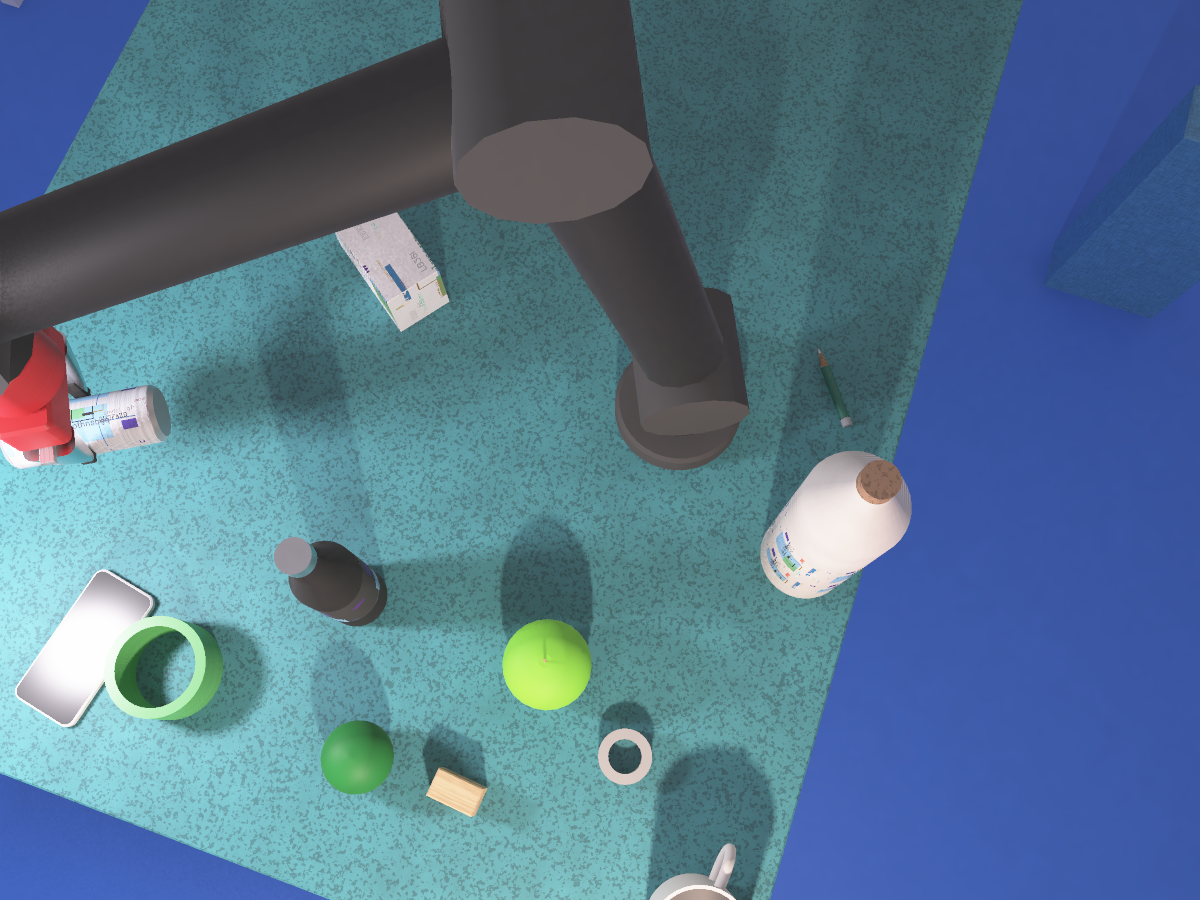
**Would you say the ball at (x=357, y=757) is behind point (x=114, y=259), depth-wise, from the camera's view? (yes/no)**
yes

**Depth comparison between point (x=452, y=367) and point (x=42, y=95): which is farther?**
point (x=42, y=95)

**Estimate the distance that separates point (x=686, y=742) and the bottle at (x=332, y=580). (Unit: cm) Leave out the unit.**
37.6

